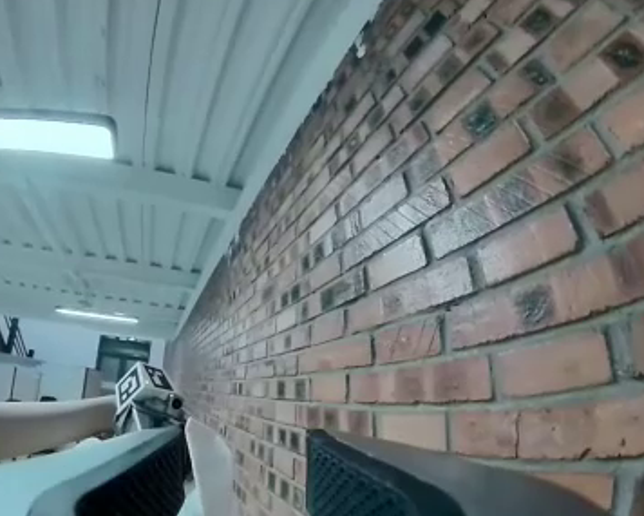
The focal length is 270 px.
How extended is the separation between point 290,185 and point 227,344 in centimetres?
75.9

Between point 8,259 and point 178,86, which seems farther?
point 8,259

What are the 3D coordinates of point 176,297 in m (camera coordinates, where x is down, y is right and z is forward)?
(0.520, -1.952, 3.310)

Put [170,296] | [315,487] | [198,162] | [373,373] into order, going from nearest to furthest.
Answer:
[315,487], [373,373], [198,162], [170,296]

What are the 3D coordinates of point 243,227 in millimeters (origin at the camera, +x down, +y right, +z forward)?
(-155, -372, 1286)

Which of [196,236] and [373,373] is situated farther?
[196,236]

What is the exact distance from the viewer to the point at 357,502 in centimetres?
6.5

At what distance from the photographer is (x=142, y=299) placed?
3.283m

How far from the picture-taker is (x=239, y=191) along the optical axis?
1736 mm

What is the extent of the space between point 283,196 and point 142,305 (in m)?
3.531

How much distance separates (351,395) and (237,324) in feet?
2.458

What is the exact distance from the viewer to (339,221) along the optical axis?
0.593 metres

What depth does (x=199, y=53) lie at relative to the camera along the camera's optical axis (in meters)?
0.964

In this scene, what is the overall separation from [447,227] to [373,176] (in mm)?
201

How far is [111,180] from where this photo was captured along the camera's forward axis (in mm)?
1284

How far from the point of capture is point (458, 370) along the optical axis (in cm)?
30.3

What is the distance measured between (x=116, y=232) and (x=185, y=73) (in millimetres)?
1628

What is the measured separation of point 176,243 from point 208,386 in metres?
1.433

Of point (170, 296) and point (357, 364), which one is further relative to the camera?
point (170, 296)

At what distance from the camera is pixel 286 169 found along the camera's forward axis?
0.919m

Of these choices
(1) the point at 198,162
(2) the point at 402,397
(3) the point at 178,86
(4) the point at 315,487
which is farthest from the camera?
(1) the point at 198,162

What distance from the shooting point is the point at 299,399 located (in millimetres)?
566

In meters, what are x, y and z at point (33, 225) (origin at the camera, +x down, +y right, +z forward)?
(-0.397, -2.479, 1.565)
